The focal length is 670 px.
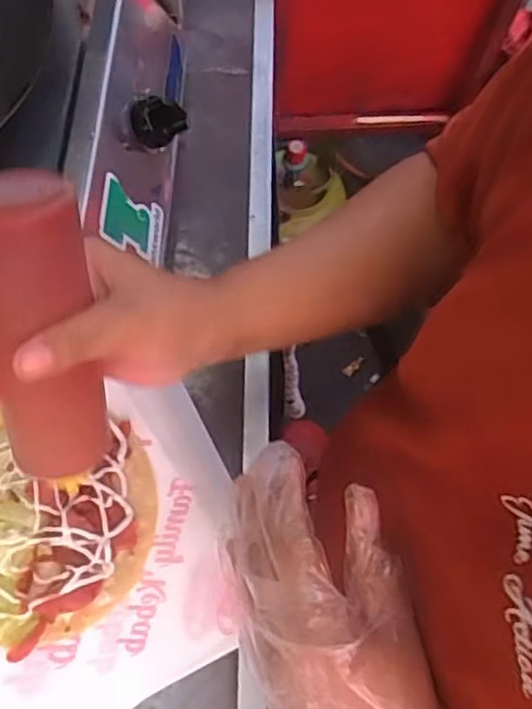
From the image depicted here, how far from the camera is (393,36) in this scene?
1.332 m

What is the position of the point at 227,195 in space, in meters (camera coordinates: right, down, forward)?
(-0.036, -0.147, 0.609)

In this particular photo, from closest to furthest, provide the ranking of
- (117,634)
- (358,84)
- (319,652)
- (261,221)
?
(319,652) < (117,634) < (261,221) < (358,84)

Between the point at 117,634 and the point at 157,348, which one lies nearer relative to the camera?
the point at 157,348

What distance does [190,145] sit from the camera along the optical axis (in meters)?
0.634

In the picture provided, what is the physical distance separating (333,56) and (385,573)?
1232 mm

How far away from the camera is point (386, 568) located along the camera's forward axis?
0.345 m

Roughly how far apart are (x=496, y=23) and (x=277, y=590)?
1.343m

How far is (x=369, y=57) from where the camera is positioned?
137.1 cm

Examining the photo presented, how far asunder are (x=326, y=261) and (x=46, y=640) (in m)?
0.314

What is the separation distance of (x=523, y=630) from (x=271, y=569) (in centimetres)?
11.5

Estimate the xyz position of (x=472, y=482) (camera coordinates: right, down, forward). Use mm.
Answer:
(89, 55, 302)

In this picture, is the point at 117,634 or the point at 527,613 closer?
the point at 527,613

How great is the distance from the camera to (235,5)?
760 millimetres

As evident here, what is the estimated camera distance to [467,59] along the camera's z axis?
1416mm

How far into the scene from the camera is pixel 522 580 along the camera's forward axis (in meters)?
0.277

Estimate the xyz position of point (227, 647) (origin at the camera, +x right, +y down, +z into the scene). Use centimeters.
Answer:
(-2.7, 19.4, 45.7)

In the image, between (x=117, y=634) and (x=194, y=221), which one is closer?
(x=117, y=634)

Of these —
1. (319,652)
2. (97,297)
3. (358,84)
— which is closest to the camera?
(319,652)

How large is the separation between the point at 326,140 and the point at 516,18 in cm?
45.8

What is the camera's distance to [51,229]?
0.304 m

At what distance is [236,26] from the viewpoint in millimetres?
721

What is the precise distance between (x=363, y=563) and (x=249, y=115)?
0.458 meters
